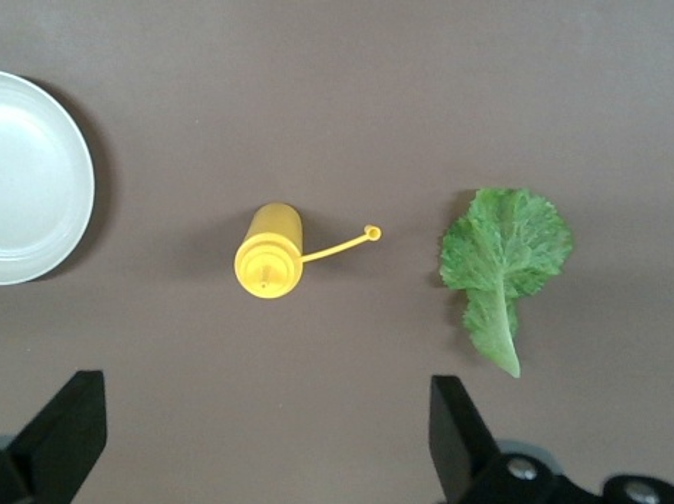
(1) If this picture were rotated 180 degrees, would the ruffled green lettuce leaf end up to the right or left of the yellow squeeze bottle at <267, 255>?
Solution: left
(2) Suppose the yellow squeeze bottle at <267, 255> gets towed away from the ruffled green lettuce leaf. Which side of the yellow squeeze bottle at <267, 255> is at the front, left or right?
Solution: left
